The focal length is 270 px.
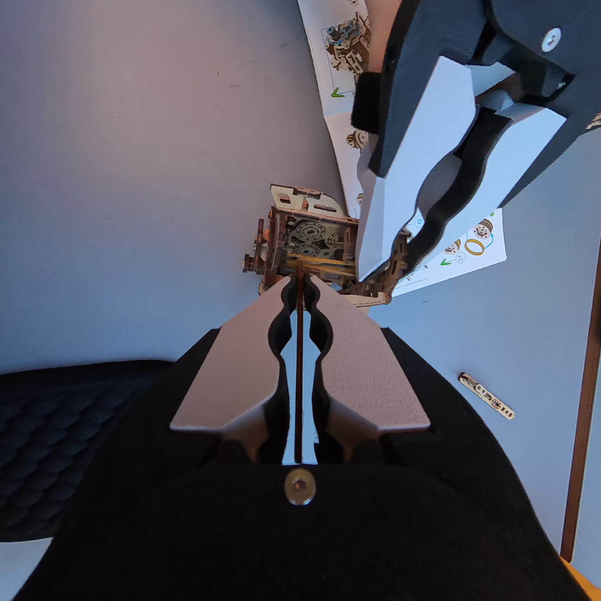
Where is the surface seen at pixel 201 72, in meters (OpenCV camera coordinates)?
(-0.068, -0.158, 0.186)

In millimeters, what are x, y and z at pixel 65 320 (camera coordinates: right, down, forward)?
(-170, 15, 198)

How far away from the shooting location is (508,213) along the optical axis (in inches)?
9.50

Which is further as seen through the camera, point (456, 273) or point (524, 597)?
point (456, 273)

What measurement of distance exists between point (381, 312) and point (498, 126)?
15.3 centimetres

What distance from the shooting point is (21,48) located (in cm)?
16.9

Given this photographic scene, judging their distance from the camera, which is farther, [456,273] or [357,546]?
[456,273]

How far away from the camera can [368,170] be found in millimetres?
120

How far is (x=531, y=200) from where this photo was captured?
24.3 cm

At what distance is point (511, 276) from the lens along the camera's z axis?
25.3cm

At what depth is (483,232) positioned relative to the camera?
0.789 ft

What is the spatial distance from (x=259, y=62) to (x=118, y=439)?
0.239m

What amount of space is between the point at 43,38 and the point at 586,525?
2.276 ft

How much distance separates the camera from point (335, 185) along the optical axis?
213 millimetres

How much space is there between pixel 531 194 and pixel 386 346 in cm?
26.5

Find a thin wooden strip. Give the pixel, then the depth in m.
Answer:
(299, 378), 0.125 m

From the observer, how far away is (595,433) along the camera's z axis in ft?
0.994

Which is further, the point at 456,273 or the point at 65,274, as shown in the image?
the point at 456,273
